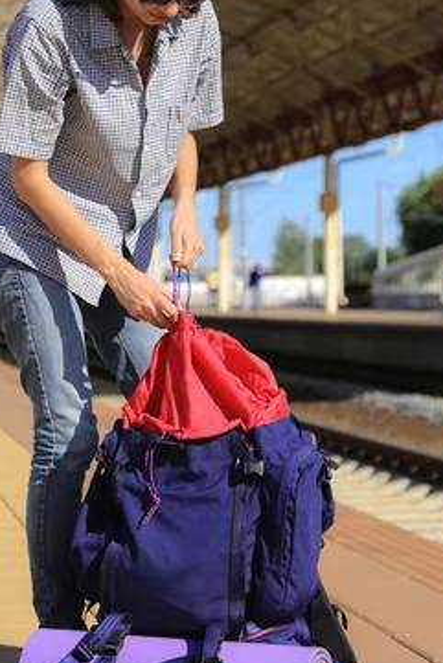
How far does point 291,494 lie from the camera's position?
339cm

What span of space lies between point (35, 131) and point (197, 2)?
46cm

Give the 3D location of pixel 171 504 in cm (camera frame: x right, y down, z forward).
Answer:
(-11, 37, 342)

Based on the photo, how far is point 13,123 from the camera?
11.6 feet

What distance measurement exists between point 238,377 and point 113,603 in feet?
1.88

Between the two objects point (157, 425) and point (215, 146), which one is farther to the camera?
point (215, 146)

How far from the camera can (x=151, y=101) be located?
3.61 meters

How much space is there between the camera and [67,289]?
12.2 ft

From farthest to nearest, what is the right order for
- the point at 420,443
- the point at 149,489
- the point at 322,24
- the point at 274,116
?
the point at 274,116 → the point at 322,24 → the point at 420,443 → the point at 149,489

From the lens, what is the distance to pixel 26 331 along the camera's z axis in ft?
12.1

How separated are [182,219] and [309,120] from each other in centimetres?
4162

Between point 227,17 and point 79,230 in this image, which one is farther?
point 227,17

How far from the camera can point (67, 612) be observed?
3706 mm

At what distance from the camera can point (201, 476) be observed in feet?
11.2

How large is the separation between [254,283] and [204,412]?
52297mm

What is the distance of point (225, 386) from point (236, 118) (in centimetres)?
4723

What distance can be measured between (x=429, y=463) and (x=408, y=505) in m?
1.26

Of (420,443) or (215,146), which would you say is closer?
(420,443)

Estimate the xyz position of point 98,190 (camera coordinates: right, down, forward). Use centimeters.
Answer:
(-28, -33, 370)

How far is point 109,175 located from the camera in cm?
368

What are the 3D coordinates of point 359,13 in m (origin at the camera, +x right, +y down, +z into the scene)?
(3.05, -7.03, 35.33)

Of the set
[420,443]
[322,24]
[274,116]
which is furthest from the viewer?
[274,116]

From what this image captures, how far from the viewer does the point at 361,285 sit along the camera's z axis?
6460cm
